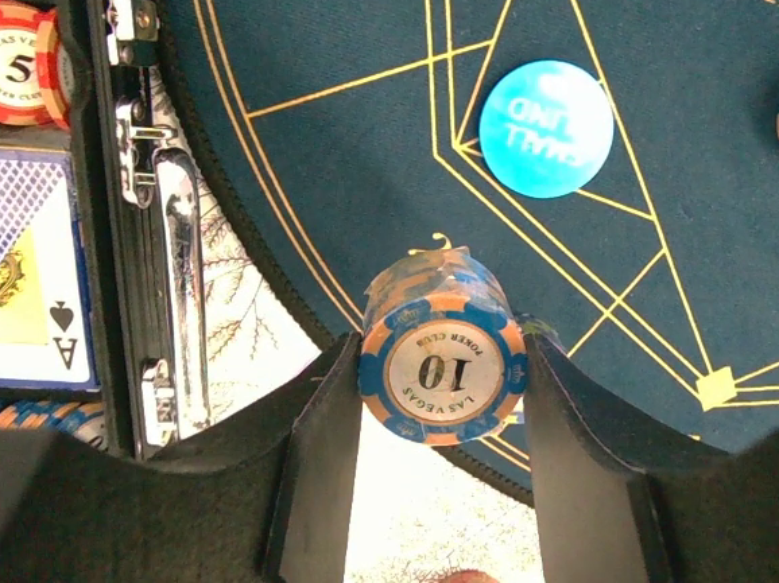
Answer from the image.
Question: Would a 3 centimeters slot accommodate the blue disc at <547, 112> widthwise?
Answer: no

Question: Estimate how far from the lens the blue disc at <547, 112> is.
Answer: 21 centimeters

